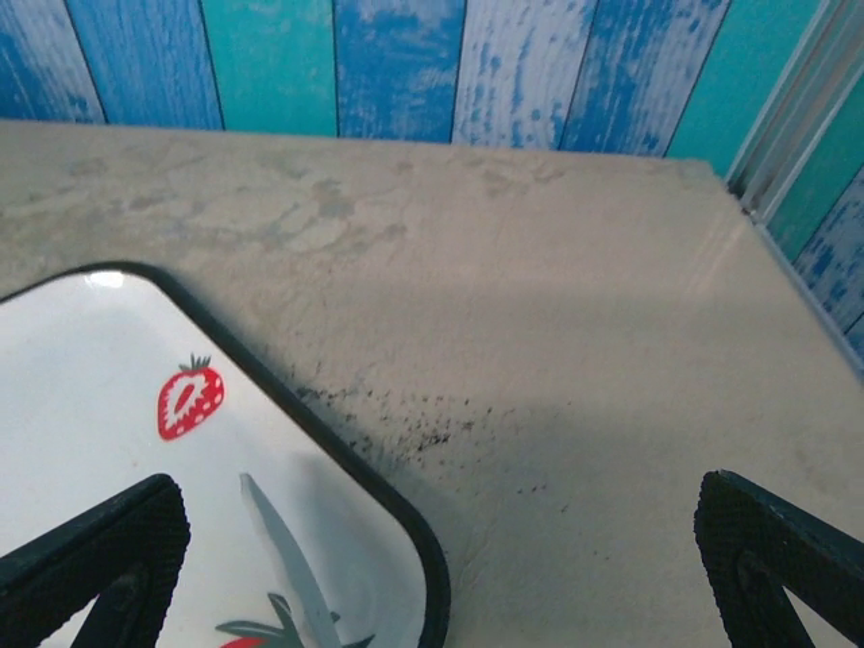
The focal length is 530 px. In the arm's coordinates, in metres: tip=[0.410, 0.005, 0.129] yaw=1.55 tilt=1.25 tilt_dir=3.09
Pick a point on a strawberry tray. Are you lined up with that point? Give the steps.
Strawberry tray: at (127, 385)
Where the gripper would land if lowered vertically: below the picture
Gap right in the picture ≈ -0.138 m
Gap up in the picture ≈ 0.107 m
Picture right, in the arm's axes = (cos(yaw), sin(yaw)) = (cos(1.55), sin(1.55)) = (0.021, 1.000)
Picture up, in the arm's axes = (-sin(yaw), cos(yaw)) = (-1.000, 0.021)
Move = gap right * picture right + gap up * picture up = -0.138 * (0.021, 1.000) + 0.107 * (-1.000, 0.021) = (-0.110, -0.136) m
Goal = tip + move = (0.410, 0.005) + (-0.110, -0.136) = (0.300, -0.131) m
Distance to move = sqrt((-0.110)^2 + (-0.136)^2) = 0.175 m
Lined up (within 0.02 m)? 0.175 >= 0.02, so no
